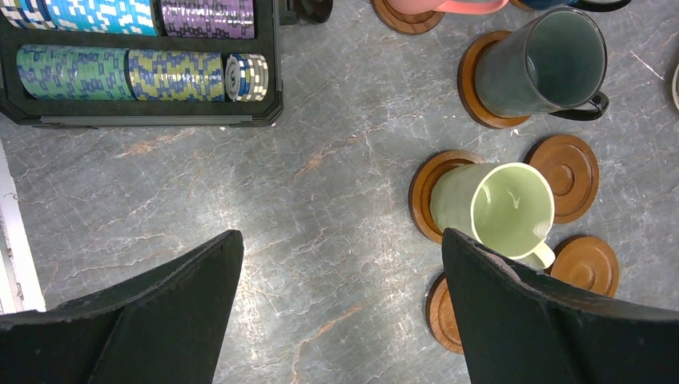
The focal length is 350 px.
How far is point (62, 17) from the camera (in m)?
0.250
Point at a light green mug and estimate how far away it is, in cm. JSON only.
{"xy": [491, 198], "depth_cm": 38.1}
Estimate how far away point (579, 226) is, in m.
0.445
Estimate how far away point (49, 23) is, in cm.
25.2
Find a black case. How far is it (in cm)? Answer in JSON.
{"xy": [48, 114], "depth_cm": 26.2}
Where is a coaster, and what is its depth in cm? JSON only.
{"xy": [562, 156], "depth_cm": 42.1}
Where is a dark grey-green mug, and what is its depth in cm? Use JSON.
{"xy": [540, 70], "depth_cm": 38.3}
